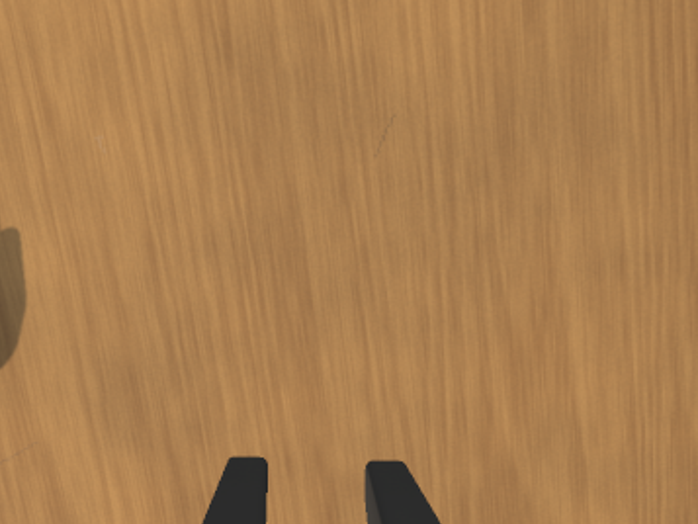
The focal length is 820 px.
What's the distance from my viewpoint to the point at (397, 57)? A rough figure will do.
About 18 cm

Does the point at (515, 485) sit beyond the 10 cm mark from the camera? Write 1 for yes and 0 for no.
1

what is distance of the point at (194, 249) to the camera
A rough figure will do.
About 19 cm

Work out which of the point at (655, 407) and the point at (165, 147) is closer to the camera.
The point at (165, 147)

How far is the point at (524, 210) from where the picture was taken? A rough figure will do.
About 20 cm

How far is the point at (87, 239) from where the picture was taken? A rough figure will do.
About 19 cm

